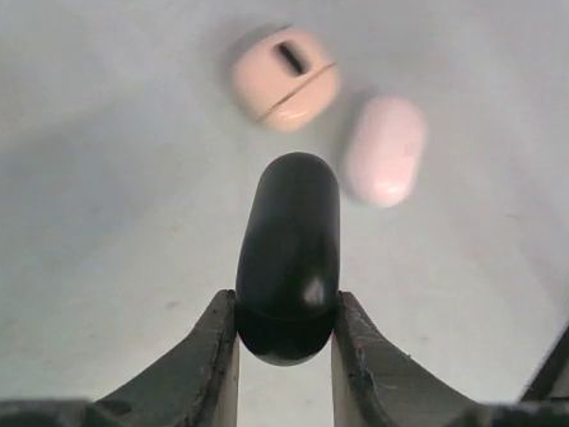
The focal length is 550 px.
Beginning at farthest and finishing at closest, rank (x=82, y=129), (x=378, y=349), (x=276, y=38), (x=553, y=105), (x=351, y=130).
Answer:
(x=553, y=105)
(x=351, y=130)
(x=276, y=38)
(x=82, y=129)
(x=378, y=349)

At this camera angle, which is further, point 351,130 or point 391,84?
point 391,84

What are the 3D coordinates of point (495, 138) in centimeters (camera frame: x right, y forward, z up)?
(14.3, 36.8, 5.1)

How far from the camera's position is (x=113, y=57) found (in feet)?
0.81

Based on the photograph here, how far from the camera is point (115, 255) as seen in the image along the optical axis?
22.3 centimetres

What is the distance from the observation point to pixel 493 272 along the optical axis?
0.33 m

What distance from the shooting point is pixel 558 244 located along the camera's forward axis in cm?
37.2

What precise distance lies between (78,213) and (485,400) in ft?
0.77

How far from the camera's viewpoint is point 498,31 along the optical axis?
1.322 ft

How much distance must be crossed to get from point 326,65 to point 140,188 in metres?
0.11

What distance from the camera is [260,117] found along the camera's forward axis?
26.3 cm

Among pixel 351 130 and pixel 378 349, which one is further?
pixel 351 130

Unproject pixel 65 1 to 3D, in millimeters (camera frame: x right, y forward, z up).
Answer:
(-95, 243, 91)

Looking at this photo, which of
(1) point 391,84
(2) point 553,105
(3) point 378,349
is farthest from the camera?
(2) point 553,105

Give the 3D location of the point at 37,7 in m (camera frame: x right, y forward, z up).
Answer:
(-0.104, 0.236, 0.087)

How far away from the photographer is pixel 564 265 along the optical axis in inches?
14.51

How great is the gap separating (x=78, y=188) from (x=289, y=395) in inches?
5.00

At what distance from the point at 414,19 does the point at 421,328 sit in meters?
0.20

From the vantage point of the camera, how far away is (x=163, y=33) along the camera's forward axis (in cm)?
26.3

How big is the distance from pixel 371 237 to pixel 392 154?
1.76 inches

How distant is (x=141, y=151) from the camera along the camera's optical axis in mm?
241

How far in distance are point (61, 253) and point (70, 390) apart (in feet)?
0.17

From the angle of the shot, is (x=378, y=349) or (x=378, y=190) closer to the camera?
(x=378, y=349)
